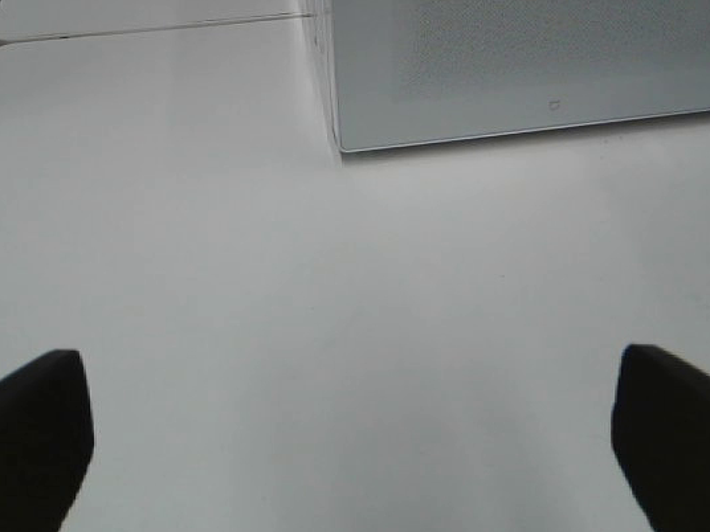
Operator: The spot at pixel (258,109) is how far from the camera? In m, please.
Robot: 0.552
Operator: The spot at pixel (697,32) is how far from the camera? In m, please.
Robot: 0.431
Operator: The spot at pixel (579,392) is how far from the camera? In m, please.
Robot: 0.379
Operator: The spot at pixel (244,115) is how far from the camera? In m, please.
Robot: 0.547
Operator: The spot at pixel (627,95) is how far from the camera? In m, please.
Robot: 0.470
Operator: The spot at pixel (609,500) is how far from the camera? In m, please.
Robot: 0.344
